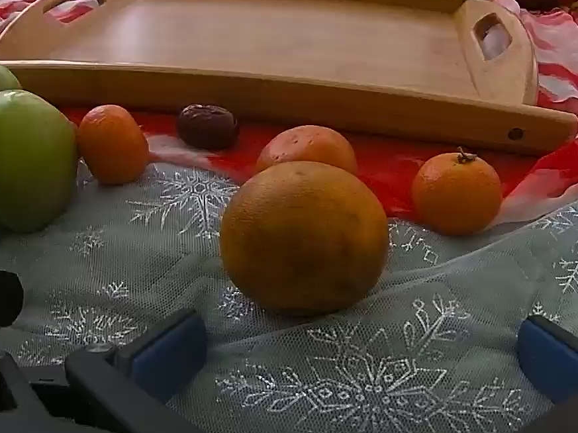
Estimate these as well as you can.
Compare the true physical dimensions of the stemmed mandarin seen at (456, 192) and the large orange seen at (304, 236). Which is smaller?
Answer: The stemmed mandarin.
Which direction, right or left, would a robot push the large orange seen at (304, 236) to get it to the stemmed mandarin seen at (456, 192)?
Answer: Right.
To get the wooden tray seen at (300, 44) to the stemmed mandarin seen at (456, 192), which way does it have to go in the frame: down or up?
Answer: Down.
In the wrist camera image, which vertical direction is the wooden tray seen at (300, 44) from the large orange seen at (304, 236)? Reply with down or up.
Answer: Up.
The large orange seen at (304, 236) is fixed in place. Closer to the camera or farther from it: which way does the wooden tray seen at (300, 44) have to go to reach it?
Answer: Closer.
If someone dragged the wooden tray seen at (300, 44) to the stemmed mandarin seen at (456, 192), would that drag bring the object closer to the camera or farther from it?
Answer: Closer.
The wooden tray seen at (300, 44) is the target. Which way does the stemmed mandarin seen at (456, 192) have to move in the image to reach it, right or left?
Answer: Left.
